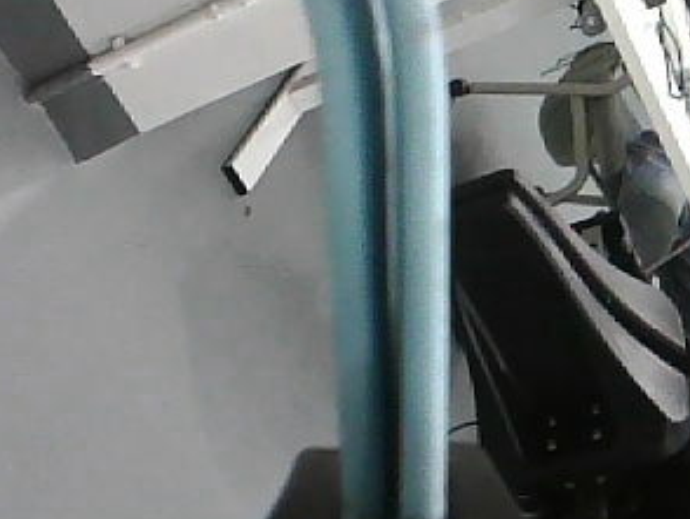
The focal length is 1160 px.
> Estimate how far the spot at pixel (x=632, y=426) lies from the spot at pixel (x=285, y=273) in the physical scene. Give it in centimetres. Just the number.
180.7
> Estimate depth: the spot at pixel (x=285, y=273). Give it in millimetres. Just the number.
2071
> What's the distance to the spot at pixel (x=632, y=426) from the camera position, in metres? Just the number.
0.273
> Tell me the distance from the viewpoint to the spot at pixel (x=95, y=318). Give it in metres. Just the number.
1.598
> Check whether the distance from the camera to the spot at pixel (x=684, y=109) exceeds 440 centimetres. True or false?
False.
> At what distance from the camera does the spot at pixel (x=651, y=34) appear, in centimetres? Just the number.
174.3
